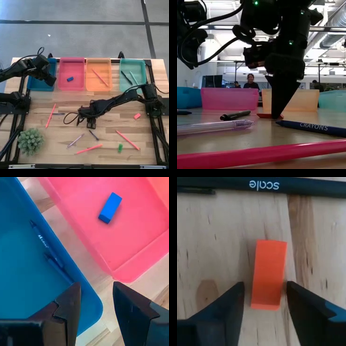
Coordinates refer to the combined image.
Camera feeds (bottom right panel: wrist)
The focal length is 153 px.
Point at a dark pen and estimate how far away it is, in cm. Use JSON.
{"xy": [259, 185], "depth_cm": 8.9}
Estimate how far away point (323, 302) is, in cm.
7.4
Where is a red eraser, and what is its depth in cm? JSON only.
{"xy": [269, 274], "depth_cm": 9.4}
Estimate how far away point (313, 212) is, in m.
0.10
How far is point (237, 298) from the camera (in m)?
0.08
